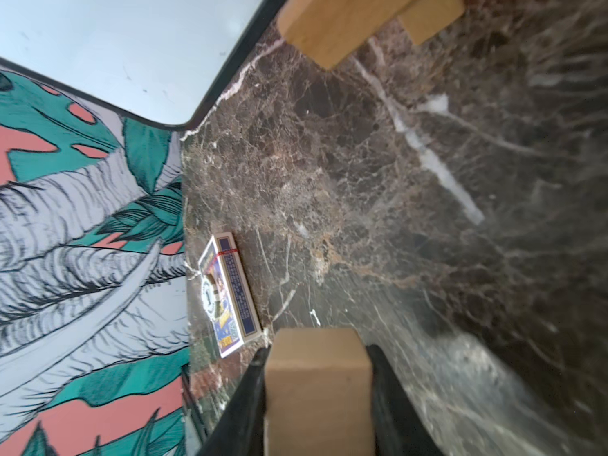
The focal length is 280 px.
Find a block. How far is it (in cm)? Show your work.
Location: (317, 369)
Edges: (265, 392), (371, 392)
Size in pixels = 371 − 265 = 106 px
Actual size ≈ 2.8 cm
Distance = focal length × actual size / size in pixels = 280 × 2.8 / 106 = 7.4 cm
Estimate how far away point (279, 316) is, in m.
0.200
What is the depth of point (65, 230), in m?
0.340
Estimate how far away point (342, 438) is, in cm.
7.2
